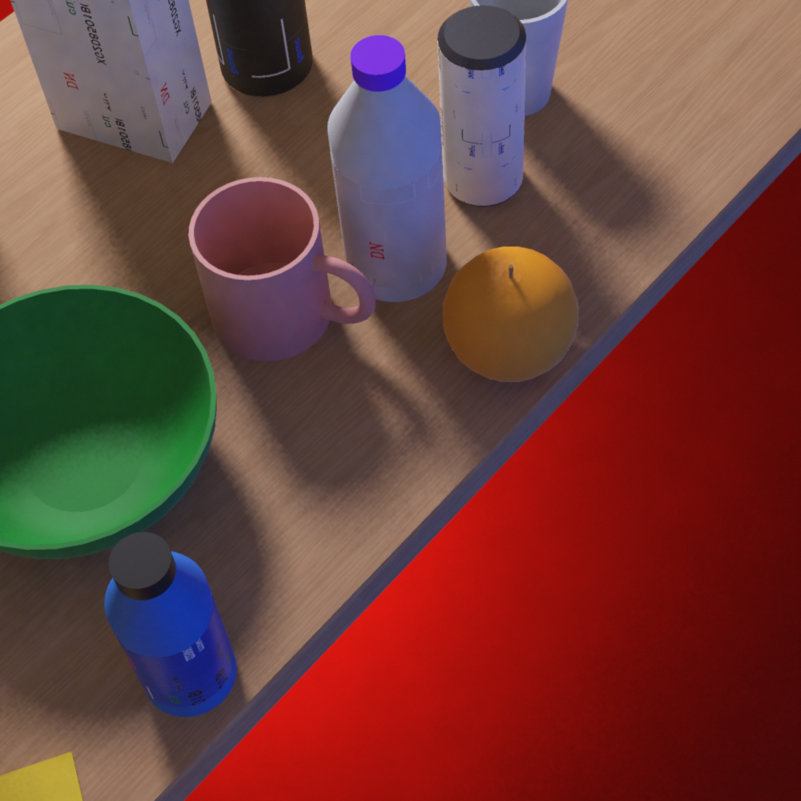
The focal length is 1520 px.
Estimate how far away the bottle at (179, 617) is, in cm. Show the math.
Real span ≈ 5.0 cm
Edges: (122, 646), (214, 600)
Apparent span = √((214 − 122)² + (646 − 600)²) = 103 px
Distance from the camera = focal length × real span / apparent span = 1520 × 5.0 / 103 = 73.8 cm
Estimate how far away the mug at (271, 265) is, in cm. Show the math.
Real span ≈ 11.2 cm
Edges: (229, 182), (311, 345)
Apparent span = √((311 − 229)² + (345 − 182)²) = 182 px
Distance from the camera = focal length × real span / apparent span = 1520 × 11.2 / 182 = 93.5 cm
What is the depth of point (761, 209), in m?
1.86
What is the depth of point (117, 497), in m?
0.90
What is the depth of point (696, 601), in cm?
159.1
